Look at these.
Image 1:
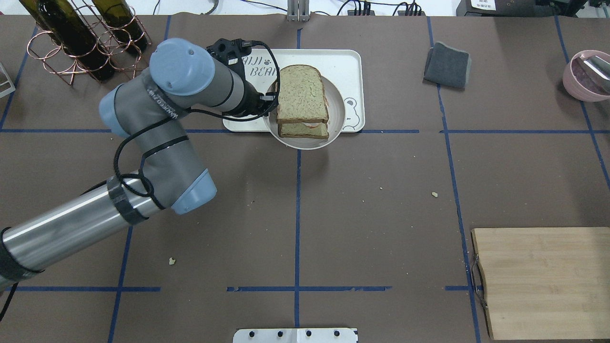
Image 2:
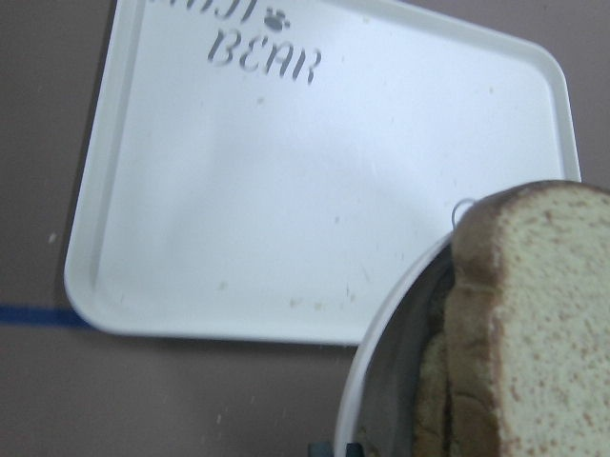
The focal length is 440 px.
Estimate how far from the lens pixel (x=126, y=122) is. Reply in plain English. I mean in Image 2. Roughly 270 mm from the viewpoint.
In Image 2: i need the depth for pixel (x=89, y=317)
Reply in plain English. That's 237 mm.
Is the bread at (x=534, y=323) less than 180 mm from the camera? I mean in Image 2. Yes
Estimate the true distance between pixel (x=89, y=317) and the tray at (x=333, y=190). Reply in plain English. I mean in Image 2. approx 166 mm
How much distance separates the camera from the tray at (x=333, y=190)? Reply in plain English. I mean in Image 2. It's roughly 301 mm from the lens.
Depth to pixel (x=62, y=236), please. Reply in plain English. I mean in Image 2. It's roughly 245 mm from the lens.
